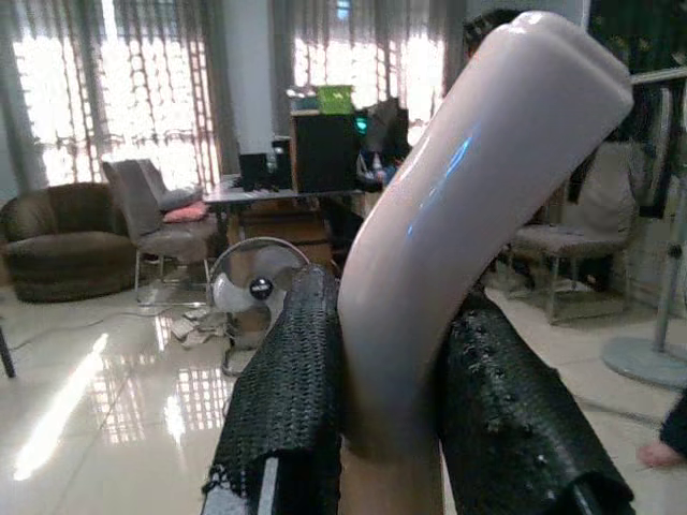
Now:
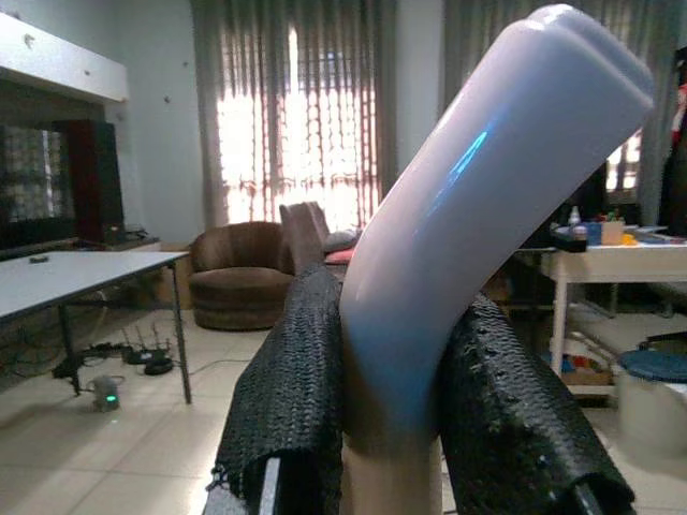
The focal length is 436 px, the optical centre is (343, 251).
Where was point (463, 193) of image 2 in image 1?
moved
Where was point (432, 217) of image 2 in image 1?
moved
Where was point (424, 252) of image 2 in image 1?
moved
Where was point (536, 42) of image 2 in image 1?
on the gripper
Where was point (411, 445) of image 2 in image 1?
on the gripper
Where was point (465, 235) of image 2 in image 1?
moved
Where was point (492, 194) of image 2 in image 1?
moved
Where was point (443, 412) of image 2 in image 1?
on the gripper
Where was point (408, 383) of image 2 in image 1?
moved
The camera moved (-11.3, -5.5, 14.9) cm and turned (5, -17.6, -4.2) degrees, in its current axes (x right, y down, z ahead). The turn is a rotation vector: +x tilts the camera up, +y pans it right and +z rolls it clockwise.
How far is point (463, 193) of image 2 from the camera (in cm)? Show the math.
Match in image 1: it moved, so can't triangulate
Depth by eye: about 6.9 cm
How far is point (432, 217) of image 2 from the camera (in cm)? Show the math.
Match in image 1: it moved, so can't triangulate
Depth by eye: about 7.1 cm
